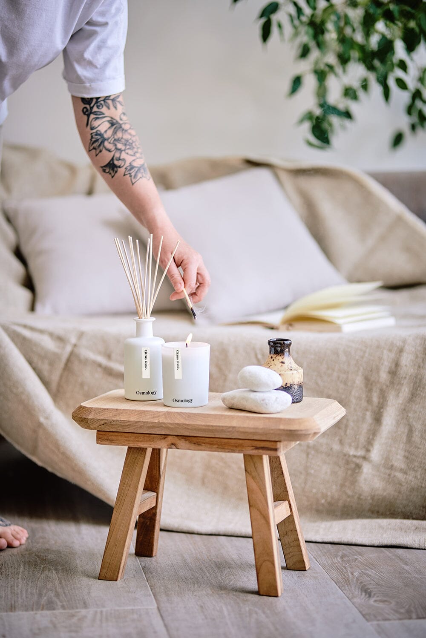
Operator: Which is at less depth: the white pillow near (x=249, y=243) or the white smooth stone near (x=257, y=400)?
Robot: The white smooth stone is in front.
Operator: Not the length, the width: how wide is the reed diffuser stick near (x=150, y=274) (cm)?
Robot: Looks like 0.3 cm.
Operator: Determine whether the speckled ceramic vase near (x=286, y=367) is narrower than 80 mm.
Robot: yes
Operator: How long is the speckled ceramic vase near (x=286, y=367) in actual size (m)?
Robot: 0.114 m.
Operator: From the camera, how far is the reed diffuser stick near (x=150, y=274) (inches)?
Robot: Roughly 70.0 in from the viewpoint.
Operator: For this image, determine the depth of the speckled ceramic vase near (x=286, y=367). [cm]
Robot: It's 178.8 cm away.
